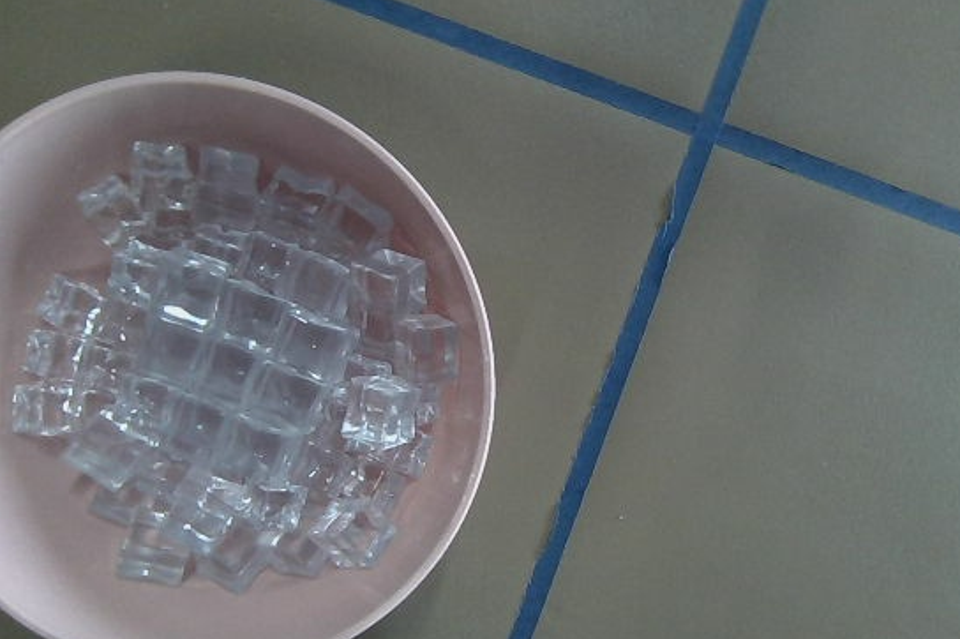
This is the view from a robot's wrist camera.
Within the frame, could more equal-width items be lined up side by side to the right of the ice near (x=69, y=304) than to its left?
yes
If this photo were printed as a transparency, would the ice appear on the right or left when viewed face-up?
left
